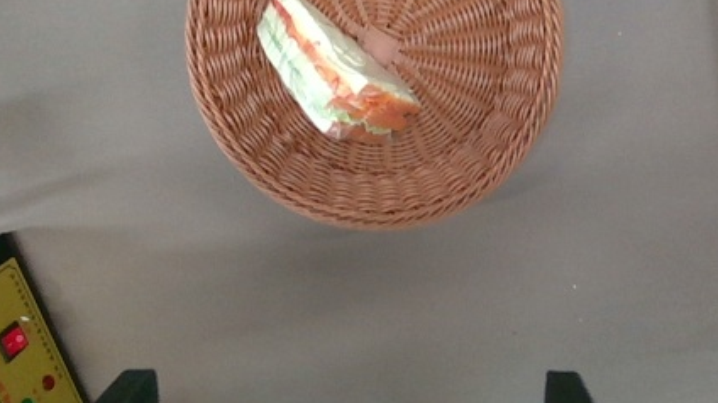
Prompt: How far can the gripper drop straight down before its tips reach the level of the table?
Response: about 16.9 inches

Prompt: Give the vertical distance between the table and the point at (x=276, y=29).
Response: about 1.3 inches

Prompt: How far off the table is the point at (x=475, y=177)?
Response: about 2.0 inches

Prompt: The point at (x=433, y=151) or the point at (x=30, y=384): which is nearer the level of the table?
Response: the point at (x=433, y=151)

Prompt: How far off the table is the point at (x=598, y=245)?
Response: about 0.0 inches

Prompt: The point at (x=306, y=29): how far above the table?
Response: about 2.7 inches

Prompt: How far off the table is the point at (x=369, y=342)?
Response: about 0.0 inches

